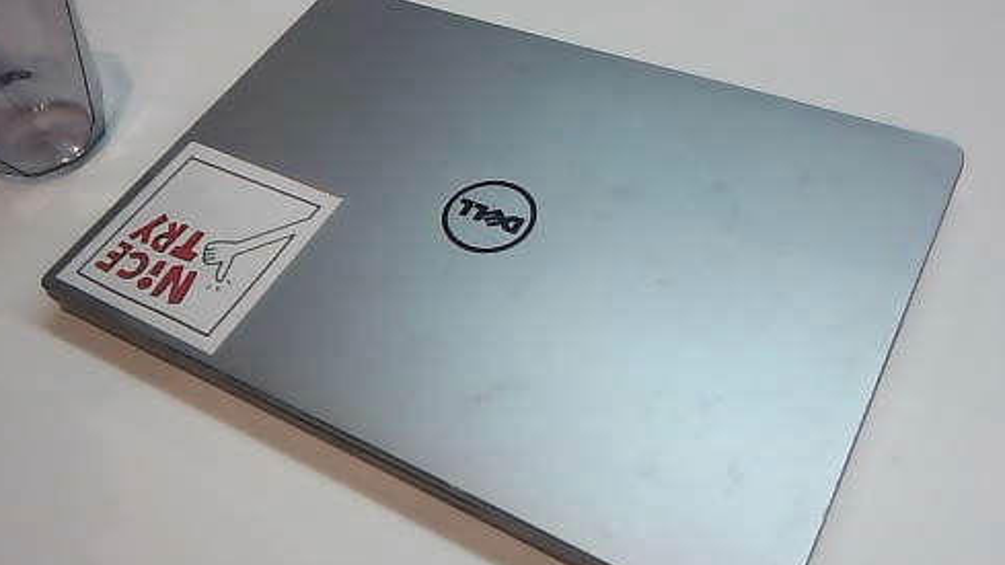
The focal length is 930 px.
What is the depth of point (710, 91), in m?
0.423
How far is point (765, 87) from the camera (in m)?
0.448
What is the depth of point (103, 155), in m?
0.483
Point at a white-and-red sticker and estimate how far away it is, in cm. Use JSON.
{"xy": [190, 255], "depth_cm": 40.4}
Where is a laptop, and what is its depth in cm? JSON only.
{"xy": [586, 290], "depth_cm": 36.5}
